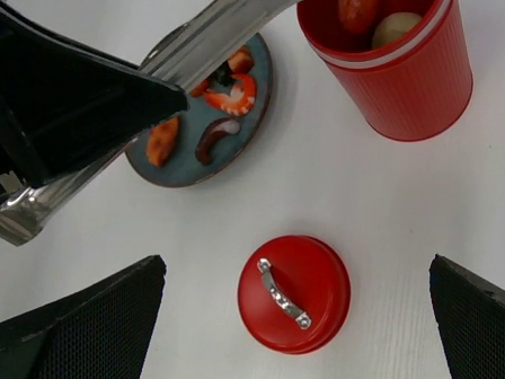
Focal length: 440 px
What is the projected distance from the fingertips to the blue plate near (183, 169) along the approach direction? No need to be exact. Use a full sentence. For the fingertips to be even with the blue plate, the arm must advance 26cm.
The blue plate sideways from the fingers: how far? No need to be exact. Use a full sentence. Taken left-right from the claw, the blue plate is located 13cm left.
